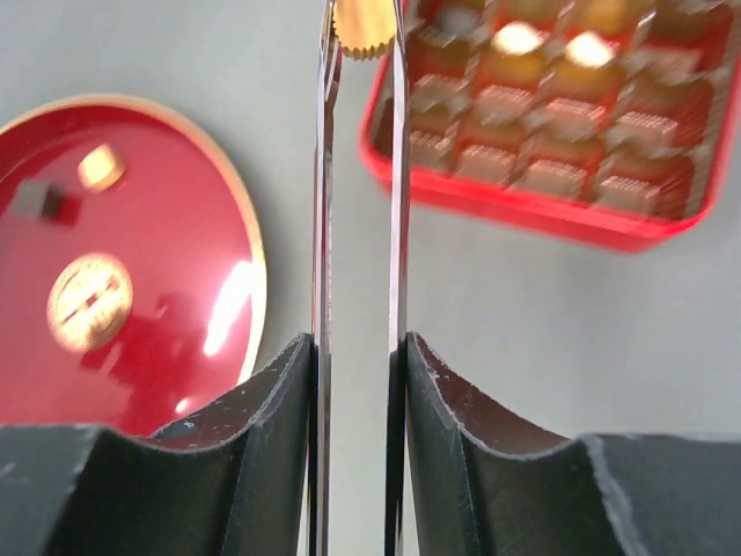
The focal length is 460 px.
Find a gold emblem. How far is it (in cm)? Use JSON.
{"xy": [88, 307], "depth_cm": 33.9}
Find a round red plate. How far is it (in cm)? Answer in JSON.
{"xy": [176, 219], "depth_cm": 33.5}
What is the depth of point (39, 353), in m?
0.34
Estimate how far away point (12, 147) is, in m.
0.36
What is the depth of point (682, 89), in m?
0.25
